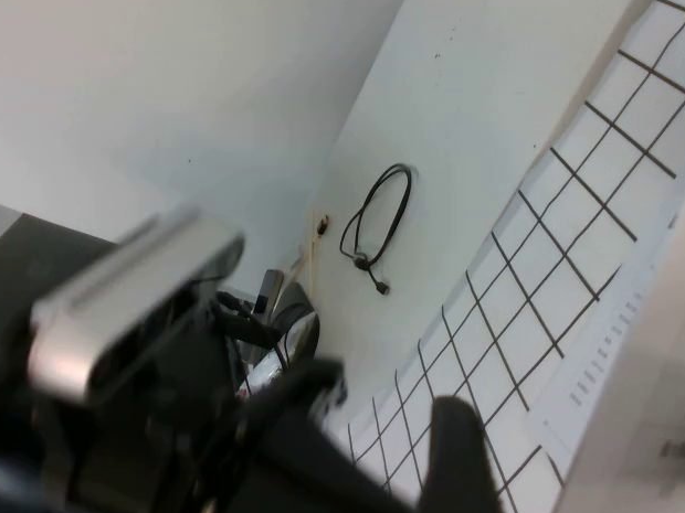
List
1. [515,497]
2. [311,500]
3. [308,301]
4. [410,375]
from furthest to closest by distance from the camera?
[308,301]
[410,375]
[515,497]
[311,500]

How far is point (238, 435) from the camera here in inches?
9.39

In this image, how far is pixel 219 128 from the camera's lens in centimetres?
120.9

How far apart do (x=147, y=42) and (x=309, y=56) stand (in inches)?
10.57

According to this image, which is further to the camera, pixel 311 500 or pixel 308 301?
pixel 308 301

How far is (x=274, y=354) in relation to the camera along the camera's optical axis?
2.925 feet

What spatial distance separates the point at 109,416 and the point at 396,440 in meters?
0.38

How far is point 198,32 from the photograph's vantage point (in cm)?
111.5

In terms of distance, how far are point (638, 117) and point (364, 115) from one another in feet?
2.10

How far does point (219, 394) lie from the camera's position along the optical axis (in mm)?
270

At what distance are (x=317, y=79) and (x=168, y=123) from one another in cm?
27.4

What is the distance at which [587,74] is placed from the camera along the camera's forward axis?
51.1 cm

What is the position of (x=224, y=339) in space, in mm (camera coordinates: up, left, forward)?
(-110, 156, 883)

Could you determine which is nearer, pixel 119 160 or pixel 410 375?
pixel 410 375

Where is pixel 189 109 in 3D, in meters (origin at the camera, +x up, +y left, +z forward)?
(0.258, 0.268, 1.183)

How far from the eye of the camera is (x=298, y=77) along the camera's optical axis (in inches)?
46.33

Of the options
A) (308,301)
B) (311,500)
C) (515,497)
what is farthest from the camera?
(308,301)

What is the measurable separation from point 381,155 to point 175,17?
1.497 feet

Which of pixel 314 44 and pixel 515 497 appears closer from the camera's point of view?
pixel 515 497

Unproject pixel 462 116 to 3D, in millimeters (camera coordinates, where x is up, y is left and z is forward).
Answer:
(145, -124, 698)

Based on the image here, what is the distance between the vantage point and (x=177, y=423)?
0.771 feet

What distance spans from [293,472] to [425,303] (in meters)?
0.40

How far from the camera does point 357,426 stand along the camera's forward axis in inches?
25.60
